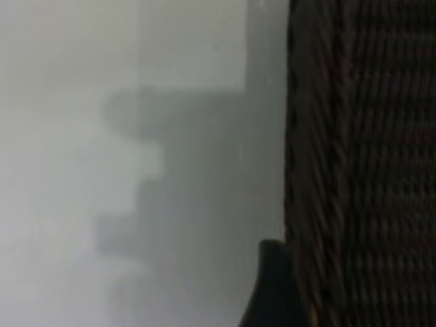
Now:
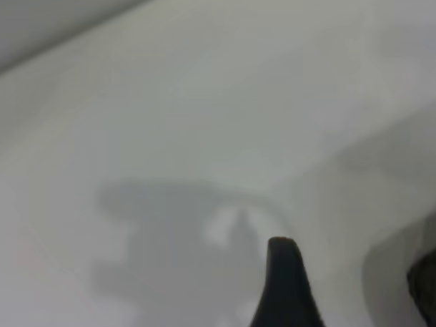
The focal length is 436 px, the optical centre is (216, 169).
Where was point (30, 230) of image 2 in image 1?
out of view
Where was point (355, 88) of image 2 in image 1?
out of view
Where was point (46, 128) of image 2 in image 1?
out of view
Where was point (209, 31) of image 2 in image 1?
out of view
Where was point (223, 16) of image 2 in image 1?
out of view
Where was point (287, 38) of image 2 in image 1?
out of view
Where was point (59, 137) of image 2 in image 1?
out of view
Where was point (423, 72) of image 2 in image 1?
out of view
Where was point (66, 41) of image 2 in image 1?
out of view
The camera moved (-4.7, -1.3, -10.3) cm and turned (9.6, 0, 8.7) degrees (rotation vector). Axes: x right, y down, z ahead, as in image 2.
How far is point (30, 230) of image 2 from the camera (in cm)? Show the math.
Same point in image 1: out of view, so can't triangulate
Depth by eye ≈ 37.6 cm
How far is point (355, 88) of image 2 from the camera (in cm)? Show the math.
Same point in image 1: out of view, so can't triangulate
Depth by eye ≈ 40.4 cm
